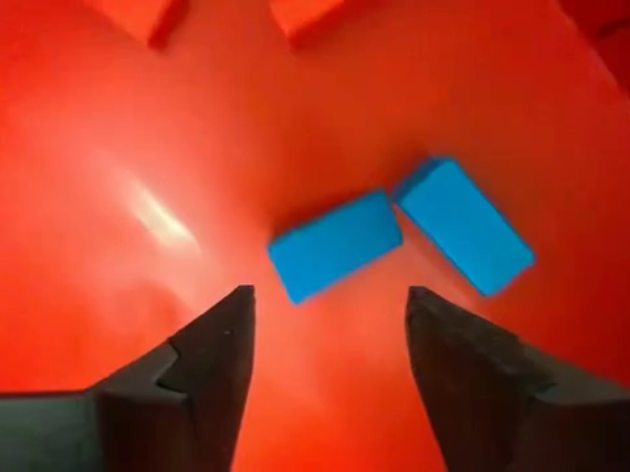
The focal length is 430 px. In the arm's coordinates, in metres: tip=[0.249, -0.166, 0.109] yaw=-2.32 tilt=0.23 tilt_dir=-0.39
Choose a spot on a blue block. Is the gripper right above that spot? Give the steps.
Blue block: pixel (318, 253)
Where the gripper would land: (337, 244)
Error right in the picture ≈ -0.009 m
Error up in the picture ≈ -0.004 m
Picture right, in the arm's axes = (cos(yaw), sin(yaw)) = (cos(-2.32), sin(-2.32)) = (-0.681, -0.732)
Picture up, in the arm's axes = (-sin(yaw), cos(yaw)) = (0.732, -0.681)
Move = error right × picture right + error up × picture up = -0.009 × (-0.681, -0.732) + (-0.004) × (0.732, -0.681) = (0.003, 0.009) m
Target = tip + move = (0.249, -0.166) + (0.003, 0.009) = (0.252, -0.157) m
Distance to move = √(0.003² + 0.009²) = 0.009 m
Lined up (within 0.02 m)? 0.009 < 0.02, so yes
